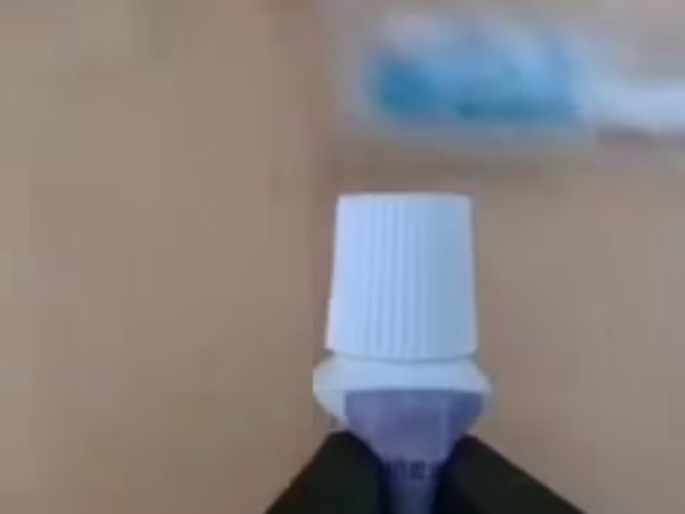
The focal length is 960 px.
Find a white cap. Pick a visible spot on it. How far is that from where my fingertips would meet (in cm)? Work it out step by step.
Where the fingertips would meet: at (409, 487), depth: about 11.0 cm
White cap: at (403, 308), depth: about 10.1 cm
Forward = object depth - fingertip depth = 10.1 - 11.0 = -0.9 cm
Right of the fingertips: about -0.1 cm
Down from the fingertips: about -2.0 cm
Distance = sqrt(forward^2 + right^2 + down^2) = sqrt((-0.9)^2 + (-0.1)^2 + (-2.0)^2) = 2.2 cm
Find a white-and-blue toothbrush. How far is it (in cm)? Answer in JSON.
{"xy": [473, 78], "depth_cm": 14.6}
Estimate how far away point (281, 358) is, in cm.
14.5
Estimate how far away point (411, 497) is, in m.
0.100
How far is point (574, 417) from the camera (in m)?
0.142
